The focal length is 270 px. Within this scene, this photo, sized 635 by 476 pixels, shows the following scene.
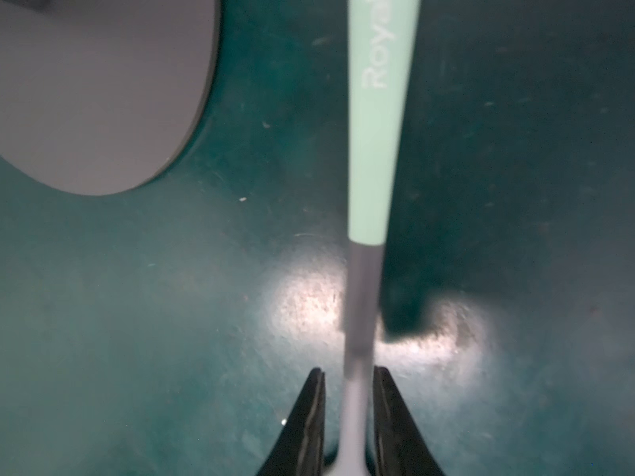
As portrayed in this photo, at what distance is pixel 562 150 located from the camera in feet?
0.221

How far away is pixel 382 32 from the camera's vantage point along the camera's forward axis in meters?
0.067

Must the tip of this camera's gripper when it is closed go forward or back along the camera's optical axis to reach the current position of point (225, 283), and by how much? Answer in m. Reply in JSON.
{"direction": "forward", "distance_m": 0.023}

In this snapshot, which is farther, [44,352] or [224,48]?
[44,352]

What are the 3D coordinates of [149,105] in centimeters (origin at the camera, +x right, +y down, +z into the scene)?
(-6.1, -4.5, 10.3)

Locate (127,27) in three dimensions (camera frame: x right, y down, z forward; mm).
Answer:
(-64, -66, 96)

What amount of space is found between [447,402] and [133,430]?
0.591ft

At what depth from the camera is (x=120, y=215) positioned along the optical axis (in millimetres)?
126

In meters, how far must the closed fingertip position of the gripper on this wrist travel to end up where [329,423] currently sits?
0.042

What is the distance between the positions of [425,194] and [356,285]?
3.7 centimetres

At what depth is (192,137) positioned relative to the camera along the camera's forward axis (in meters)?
0.103

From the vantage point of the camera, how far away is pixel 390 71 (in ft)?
0.228

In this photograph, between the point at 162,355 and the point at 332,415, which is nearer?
the point at 332,415

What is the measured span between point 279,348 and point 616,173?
129 mm

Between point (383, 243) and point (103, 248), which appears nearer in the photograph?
point (383, 243)

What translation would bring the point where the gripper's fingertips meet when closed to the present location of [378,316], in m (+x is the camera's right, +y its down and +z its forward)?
(0.013, -0.021, 0.004)

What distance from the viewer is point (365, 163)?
79 mm

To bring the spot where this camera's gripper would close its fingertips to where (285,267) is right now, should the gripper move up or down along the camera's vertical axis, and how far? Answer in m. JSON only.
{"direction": "up", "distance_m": 0.038}

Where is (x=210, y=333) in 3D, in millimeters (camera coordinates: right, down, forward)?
(-49, 41, 130)

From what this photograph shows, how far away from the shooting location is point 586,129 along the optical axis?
64 mm

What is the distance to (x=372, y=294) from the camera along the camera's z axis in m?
0.095

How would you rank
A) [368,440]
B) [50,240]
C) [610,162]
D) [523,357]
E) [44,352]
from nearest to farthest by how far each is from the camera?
1. [610,162]
2. [523,357]
3. [368,440]
4. [50,240]
5. [44,352]

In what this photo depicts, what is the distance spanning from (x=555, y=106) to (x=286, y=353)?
0.124 meters

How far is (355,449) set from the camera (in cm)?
11.7

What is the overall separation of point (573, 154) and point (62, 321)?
23.8 cm

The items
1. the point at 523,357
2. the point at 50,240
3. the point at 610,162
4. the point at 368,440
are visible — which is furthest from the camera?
the point at 50,240

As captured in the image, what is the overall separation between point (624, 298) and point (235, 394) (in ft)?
0.515
